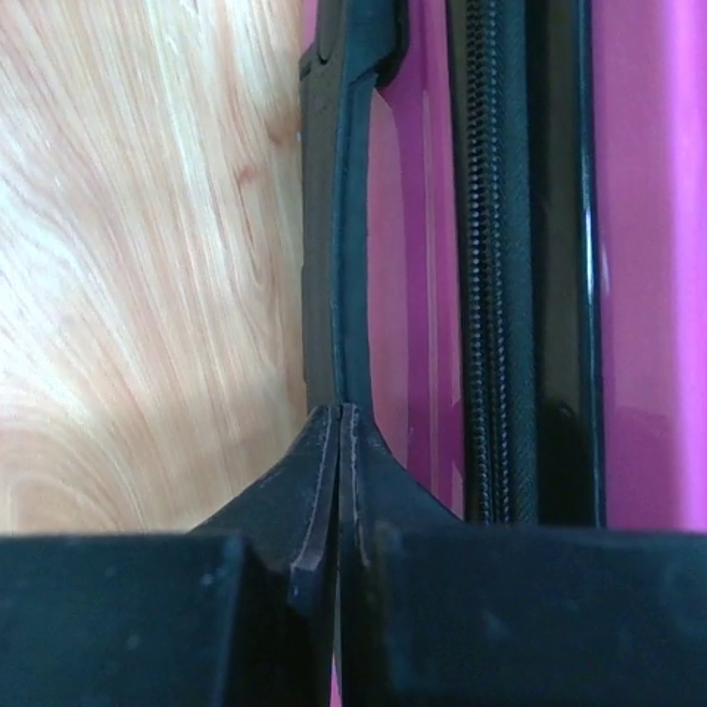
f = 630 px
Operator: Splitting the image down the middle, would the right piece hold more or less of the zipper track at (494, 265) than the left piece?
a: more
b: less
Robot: a
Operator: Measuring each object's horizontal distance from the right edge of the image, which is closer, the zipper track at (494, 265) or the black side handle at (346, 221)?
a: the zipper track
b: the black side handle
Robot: a
